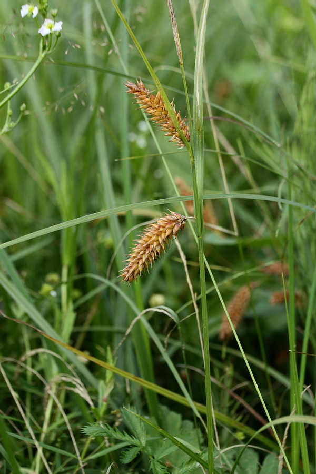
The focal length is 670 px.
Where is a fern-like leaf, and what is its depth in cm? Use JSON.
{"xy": [110, 433], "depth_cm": 34.9}
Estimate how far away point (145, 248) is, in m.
0.326
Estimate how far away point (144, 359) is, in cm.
45.4
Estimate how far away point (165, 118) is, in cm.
33.2
